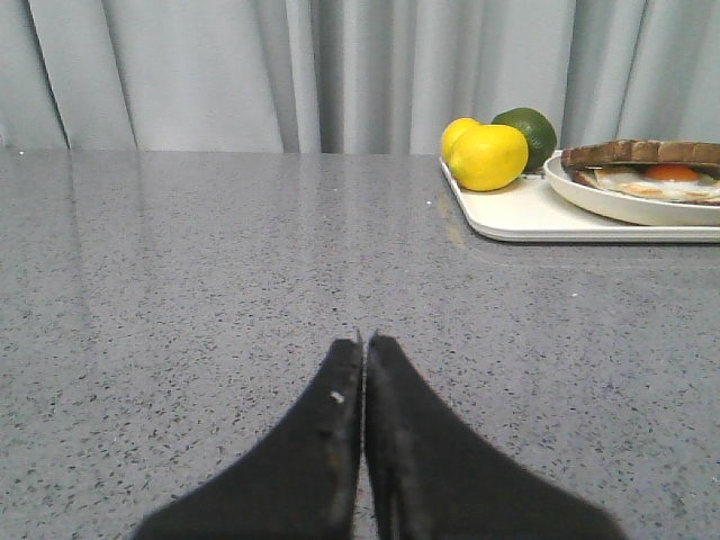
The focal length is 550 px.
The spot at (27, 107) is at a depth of 68.9 cm.
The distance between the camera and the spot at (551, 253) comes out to 40.3 cm.
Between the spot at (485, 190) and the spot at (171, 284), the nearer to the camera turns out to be the spot at (171, 284).
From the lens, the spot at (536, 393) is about 24.9 cm away.
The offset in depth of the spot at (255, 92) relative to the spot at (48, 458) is 46.8 cm.
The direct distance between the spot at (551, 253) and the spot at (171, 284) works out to 26.6 cm.
